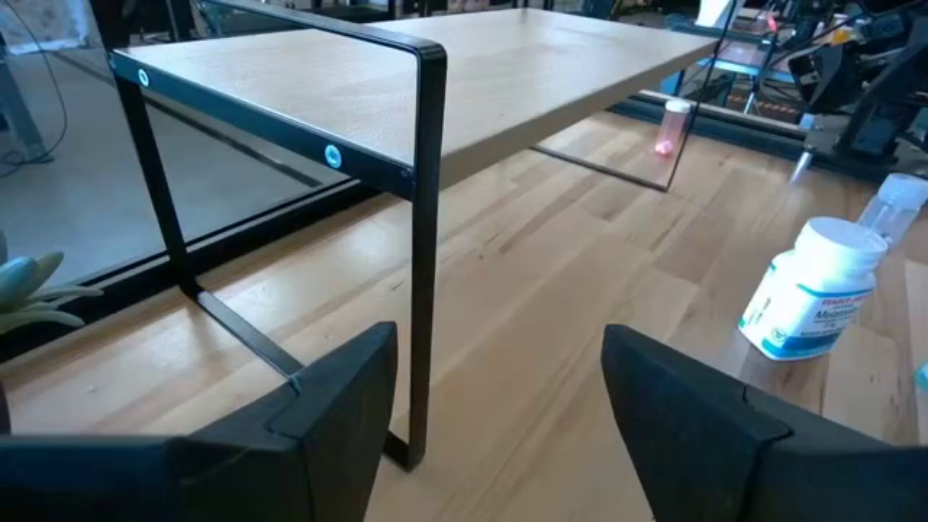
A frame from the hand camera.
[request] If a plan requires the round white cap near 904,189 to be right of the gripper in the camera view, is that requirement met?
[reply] yes
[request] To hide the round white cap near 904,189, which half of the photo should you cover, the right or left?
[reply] right
